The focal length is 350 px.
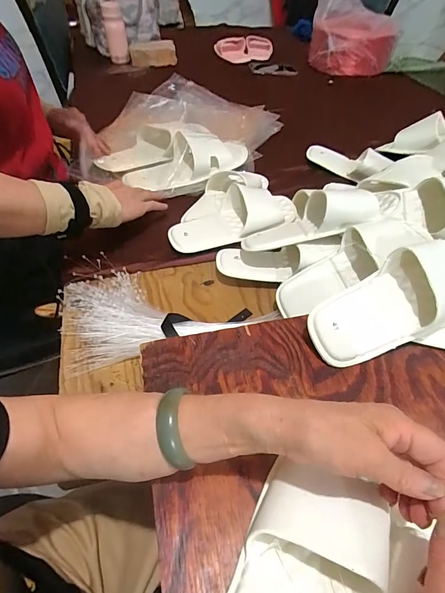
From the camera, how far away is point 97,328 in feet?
1.498

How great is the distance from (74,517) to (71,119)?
73.0cm

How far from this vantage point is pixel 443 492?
0.688 feet

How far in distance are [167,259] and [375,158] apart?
500mm

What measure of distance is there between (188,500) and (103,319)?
0.265m

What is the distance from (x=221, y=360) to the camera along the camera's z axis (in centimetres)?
39.0

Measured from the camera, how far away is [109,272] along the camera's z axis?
545 millimetres

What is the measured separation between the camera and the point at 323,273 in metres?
0.484

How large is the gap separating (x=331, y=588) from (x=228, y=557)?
0.256 ft

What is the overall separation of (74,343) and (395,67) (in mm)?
1570

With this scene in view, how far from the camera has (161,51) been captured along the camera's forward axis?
1.329 m

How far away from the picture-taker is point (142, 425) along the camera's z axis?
0.906ft

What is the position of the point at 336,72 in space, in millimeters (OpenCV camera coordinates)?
(419, -808, 1317)

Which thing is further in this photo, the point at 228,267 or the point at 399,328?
the point at 228,267

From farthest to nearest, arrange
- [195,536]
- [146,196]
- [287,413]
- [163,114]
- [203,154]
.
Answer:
[163,114], [203,154], [146,196], [195,536], [287,413]

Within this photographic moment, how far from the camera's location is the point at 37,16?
143.8cm

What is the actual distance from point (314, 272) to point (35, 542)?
1.556ft

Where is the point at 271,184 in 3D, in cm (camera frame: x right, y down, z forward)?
(10.5, -23.4, 75.3)

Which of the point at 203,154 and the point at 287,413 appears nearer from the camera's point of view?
the point at 287,413

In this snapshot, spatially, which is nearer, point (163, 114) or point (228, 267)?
point (228, 267)

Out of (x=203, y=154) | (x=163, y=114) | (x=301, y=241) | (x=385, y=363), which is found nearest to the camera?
(x=385, y=363)

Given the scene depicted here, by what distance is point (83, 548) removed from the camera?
1.314ft

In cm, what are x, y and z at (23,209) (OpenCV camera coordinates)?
(-24.1, -10.3, 45.0)
